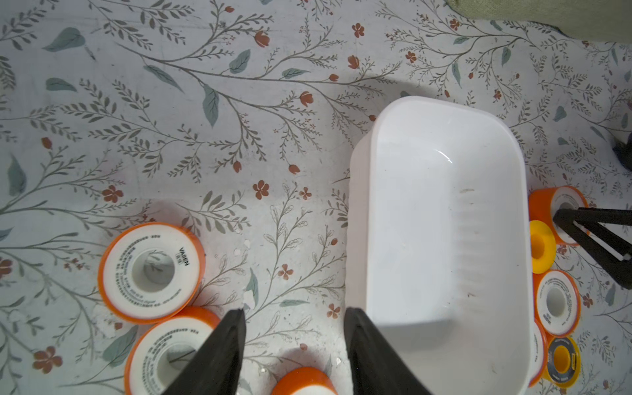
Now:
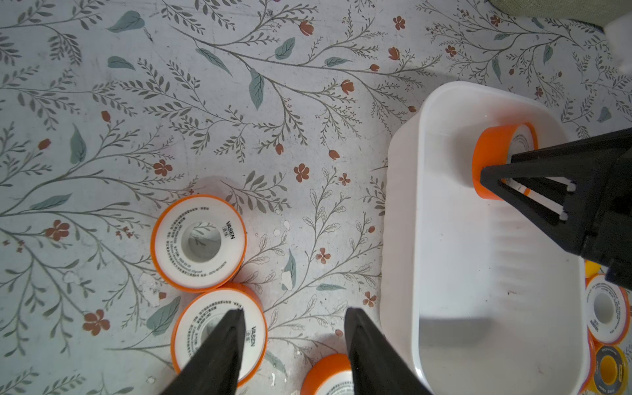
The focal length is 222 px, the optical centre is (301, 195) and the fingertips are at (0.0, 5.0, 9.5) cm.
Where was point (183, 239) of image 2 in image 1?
[135, 269]
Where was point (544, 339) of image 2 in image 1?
[498, 338]
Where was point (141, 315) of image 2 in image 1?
[96, 348]
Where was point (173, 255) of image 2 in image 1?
[124, 287]
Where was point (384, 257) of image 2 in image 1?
[348, 268]
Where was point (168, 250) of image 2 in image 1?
[117, 282]
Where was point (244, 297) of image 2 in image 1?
[201, 323]
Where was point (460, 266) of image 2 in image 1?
[422, 272]
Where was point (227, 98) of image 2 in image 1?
[180, 117]
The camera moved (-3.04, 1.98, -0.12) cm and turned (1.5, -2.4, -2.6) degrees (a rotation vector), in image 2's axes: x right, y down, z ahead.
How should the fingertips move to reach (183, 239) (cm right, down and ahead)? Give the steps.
Same point in image 1: (135, 269)
Lens distortion: small
Without the rotation = (135, 269) rotated by (-1.5, 2.4, 2.6) degrees = (145, 266)
Parallax in x = 145 - 183 = -38 px
Pixels from centre = 145 - 301 = -156 px
Depth = (focal length * move right - pixels from centre * move ahead) / parallax = (222 * (-3.04) - (-156) * (-0.12)) / (-38) = (-674.88 - 18.72) / (-38) = -693.6 / (-38) = 18.3 cm
Right of the camera: about -9.7 cm
Down from the camera: about 3.4 cm
From the fingertips = (right, down, depth) - fingertips = (-9.7, 3.4, 18.3) - (0.0, 5.0, 9.5) = (-9.7, -1.6, 8.8) cm
Between the fingers? no
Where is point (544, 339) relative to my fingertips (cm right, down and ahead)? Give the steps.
Same point in image 1: (498, 338)
Lens distortion: small
Without the rotation = (498, 338) rotated by (-1.5, 2.4, 2.6) degrees = (512, 362)
Parallax in x = 512 - 544 = -32 px
Pixels from centre = 512 - 301 = 211 px
Depth = (focal length * move right - pixels from centre * move ahead) / parallax = (222 * (-3.04) - 211 * (-0.12)) / (-32) = (-674.88 - (-25.32)) / (-32) = -649.56 / (-32) = 20.3 cm
Right of the camera: about 22.4 cm
Down from the camera: about 12.4 cm
From the fingertips = (right, down, depth) - fingertips = (22.4, 12.4, 20.3) - (0.0, 5.0, 9.5) = (22.4, 7.4, 10.8) cm
Between the fingers? no
